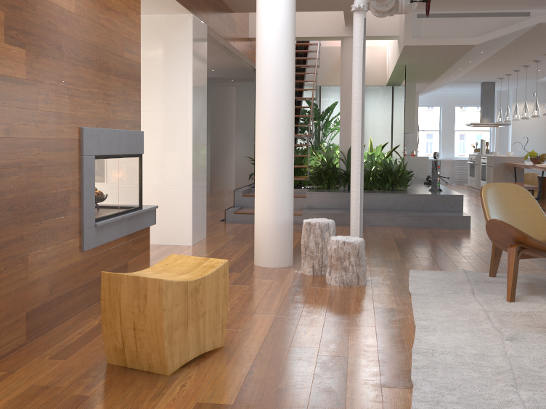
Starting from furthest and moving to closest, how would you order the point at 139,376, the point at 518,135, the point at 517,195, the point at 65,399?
the point at 518,135, the point at 517,195, the point at 139,376, the point at 65,399

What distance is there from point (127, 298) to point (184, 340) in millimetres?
318

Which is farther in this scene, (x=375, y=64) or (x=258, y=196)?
(x=375, y=64)

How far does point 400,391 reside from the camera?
105 inches

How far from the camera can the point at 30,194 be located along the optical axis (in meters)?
3.21

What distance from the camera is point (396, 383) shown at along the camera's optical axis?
275 centimetres

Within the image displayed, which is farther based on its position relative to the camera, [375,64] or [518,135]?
[518,135]

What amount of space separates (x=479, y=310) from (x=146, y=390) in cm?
215

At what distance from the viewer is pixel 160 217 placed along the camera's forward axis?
6428 millimetres

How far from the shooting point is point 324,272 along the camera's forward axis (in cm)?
497

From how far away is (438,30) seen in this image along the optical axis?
8.02 m

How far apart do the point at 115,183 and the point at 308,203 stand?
15.5 feet

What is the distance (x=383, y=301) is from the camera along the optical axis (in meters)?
4.19

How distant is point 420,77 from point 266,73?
23.2ft

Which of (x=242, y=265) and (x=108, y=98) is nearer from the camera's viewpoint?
(x=108, y=98)

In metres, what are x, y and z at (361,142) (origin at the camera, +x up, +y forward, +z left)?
(0.52, 5.38, -0.75)

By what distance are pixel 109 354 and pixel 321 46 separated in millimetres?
11354

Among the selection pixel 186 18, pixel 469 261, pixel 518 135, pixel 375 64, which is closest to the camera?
pixel 469 261

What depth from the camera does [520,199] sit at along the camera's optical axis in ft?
15.8

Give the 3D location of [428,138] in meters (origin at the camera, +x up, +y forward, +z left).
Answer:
(1.82, 17.80, -4.32)

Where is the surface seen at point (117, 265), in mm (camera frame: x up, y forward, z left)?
(-412, 4406, 1061)

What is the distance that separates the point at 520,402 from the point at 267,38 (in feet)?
11.5

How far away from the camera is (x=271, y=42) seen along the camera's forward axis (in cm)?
515
